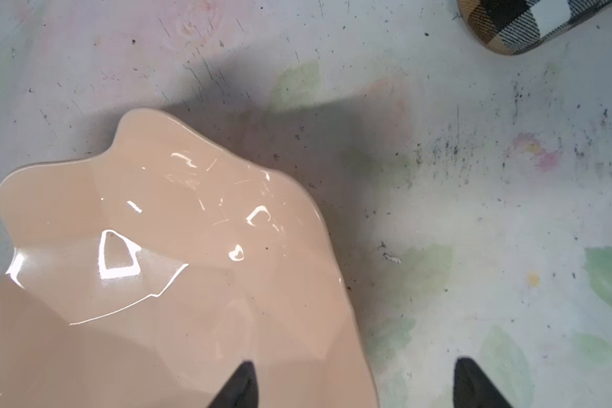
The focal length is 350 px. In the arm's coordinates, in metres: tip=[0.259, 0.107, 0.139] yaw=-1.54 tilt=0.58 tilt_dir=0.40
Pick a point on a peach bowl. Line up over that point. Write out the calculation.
Peach bowl: pixel (171, 276)
Going straight down, the gripper lands at: (395, 275)
Offset right in the picture ≈ -0.154 m
Offset up in the picture ≈ -0.007 m
Picture right, in the arm's axes = (cos(yaw), sin(yaw)) = (cos(-1.54), sin(-1.54)) = (0.031, -1.000)
Picture up, in the arm's axes = (-sin(yaw), cos(yaw)) = (1.000, 0.031)
Move = offset right · picture right + offset up · picture up = -0.154 · (0.031, -1.000) + (-0.007) · (1.000, 0.031) = (-0.012, 0.154) m
New position = tip + move = (0.259, 0.107) + (-0.012, 0.154) = (0.247, 0.261) m
Length of the move = √((-0.012)² + 0.154²) = 0.154 m
Lined up before moving (within 0.02 m)? 0.154 ≥ 0.02, so no
